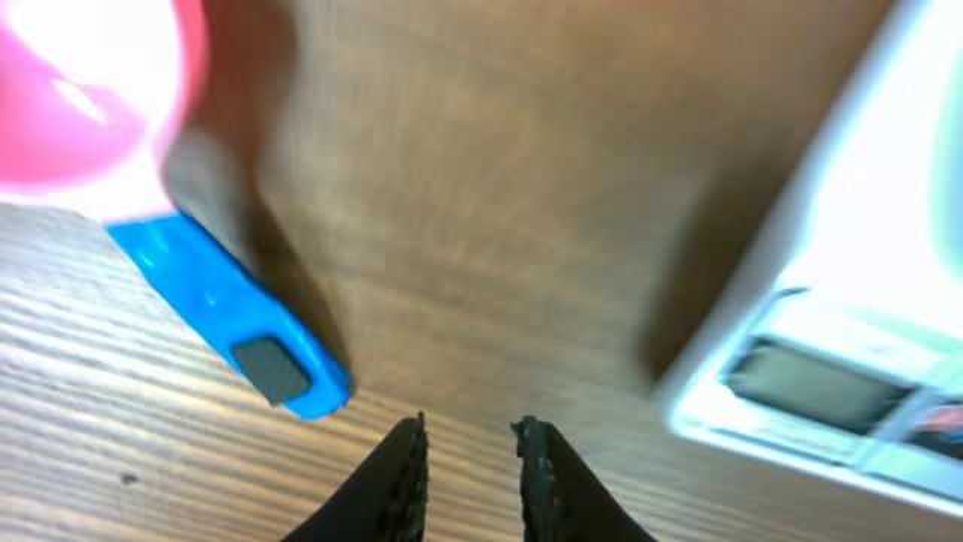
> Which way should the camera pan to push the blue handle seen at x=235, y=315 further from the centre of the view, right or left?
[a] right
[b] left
a
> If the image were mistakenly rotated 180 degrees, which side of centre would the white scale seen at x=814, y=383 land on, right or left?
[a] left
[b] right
a
